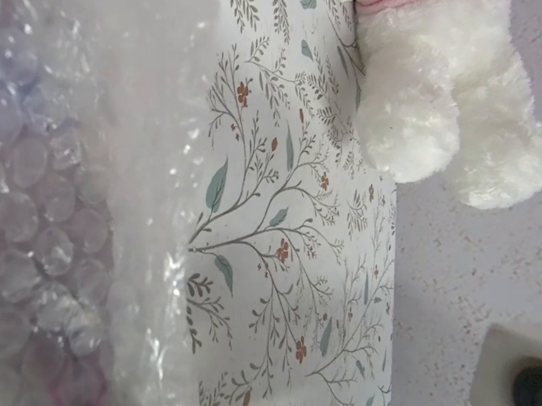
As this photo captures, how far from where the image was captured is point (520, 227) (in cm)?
60.0

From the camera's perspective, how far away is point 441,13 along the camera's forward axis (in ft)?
1.317

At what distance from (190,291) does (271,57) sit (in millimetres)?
154

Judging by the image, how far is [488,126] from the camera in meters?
0.420

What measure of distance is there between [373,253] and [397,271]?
169 millimetres

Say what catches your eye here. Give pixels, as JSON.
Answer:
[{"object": "wine bottle", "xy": [11, 139]}]

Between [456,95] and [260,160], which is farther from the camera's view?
[456,95]

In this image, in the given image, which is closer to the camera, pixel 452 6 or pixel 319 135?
pixel 319 135

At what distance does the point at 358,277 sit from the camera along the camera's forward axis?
17.29 inches

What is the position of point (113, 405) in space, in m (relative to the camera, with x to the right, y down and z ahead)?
(-0.043, 0.053, 0.111)

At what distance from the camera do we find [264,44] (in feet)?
0.912

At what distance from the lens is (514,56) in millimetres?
439

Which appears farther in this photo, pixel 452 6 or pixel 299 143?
pixel 452 6

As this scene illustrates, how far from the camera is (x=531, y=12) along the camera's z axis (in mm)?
620

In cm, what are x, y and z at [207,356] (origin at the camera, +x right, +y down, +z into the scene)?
(-3.4, 7.4, 22.0)

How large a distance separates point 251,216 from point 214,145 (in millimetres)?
51

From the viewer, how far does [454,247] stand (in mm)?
619

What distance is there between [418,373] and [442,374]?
0.98 inches
